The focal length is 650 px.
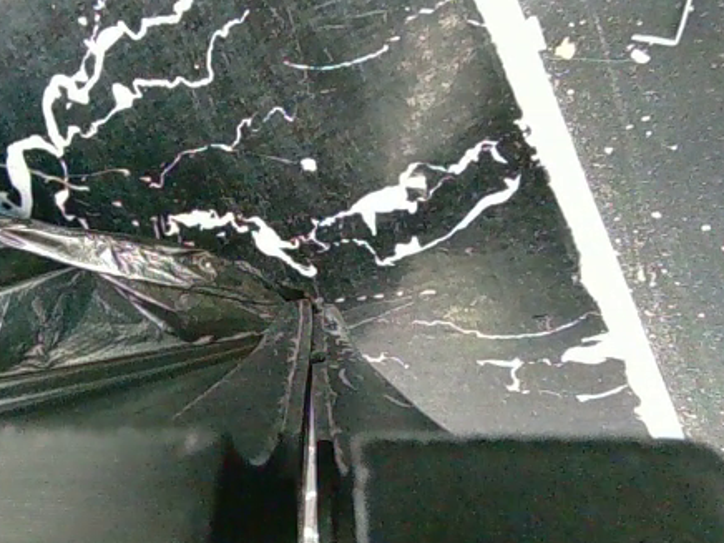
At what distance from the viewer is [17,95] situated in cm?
19.4

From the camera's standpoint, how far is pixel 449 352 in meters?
0.167

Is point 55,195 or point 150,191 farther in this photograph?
point 55,195

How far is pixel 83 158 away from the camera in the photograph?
19.5cm

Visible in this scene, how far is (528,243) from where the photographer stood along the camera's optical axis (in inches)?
5.51

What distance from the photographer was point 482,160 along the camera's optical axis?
13.4cm

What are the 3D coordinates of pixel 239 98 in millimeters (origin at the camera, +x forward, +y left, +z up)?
(154, 30, 42)

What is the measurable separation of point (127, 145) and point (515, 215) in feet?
0.369

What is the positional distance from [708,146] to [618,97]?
0.062 ft

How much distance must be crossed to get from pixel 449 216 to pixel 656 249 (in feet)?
0.144

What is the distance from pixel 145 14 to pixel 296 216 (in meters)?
0.063

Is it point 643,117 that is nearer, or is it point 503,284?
point 643,117

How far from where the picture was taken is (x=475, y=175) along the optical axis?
0.449 feet

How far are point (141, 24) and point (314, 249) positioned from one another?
0.072m

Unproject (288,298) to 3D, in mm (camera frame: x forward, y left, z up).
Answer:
(186, 21, -7)

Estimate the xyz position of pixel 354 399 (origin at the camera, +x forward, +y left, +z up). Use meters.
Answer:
(0.092, 0.001, -0.018)

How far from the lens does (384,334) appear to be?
0.175m

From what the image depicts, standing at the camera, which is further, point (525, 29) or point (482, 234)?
point (482, 234)

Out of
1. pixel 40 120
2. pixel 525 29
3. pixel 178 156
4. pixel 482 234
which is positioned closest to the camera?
pixel 525 29

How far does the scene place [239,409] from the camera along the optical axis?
0.085 m

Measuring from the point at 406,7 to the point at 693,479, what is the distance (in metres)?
0.109

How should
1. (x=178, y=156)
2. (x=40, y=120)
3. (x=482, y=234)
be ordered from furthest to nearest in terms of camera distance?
(x=40, y=120) → (x=178, y=156) → (x=482, y=234)

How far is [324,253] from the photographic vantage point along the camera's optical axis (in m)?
0.169
